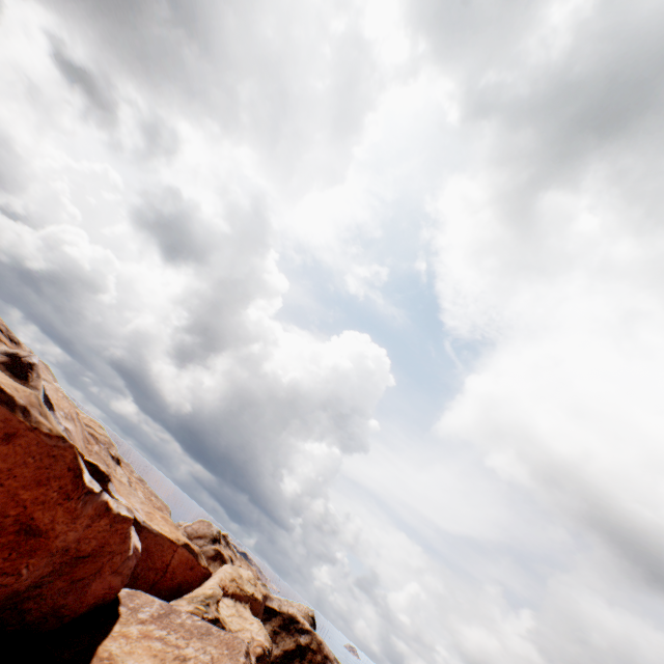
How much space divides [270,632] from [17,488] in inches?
1701

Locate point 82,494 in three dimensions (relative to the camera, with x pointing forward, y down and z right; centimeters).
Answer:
(1380, 675, -1038)

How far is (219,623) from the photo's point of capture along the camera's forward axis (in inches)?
1136

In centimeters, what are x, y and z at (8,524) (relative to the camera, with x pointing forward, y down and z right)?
(1164, 675, -1133)

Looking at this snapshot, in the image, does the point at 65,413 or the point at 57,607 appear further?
the point at 65,413

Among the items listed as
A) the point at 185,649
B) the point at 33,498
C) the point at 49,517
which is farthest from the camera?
the point at 185,649

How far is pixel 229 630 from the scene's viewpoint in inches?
1161

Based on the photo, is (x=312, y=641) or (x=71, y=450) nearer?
(x=71, y=450)

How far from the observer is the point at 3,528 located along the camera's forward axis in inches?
457

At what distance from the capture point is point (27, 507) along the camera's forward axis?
464 inches

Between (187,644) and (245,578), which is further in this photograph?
(245,578)

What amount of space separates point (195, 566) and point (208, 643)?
643 inches

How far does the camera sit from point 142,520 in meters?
30.3

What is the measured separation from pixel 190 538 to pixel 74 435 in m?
27.6

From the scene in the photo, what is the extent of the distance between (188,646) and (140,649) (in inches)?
101

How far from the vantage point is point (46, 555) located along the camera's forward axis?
1381 cm

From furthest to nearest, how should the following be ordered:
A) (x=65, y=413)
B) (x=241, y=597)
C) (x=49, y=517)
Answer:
1. (x=241, y=597)
2. (x=65, y=413)
3. (x=49, y=517)

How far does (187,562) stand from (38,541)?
993 inches

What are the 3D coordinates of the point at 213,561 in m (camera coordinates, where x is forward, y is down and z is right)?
(46.34, 32.08, -16.58)

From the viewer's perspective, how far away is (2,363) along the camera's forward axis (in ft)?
74.4

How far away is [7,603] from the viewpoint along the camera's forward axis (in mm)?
14797

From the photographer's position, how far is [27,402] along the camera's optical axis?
433 inches

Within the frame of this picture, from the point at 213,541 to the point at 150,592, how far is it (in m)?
20.2
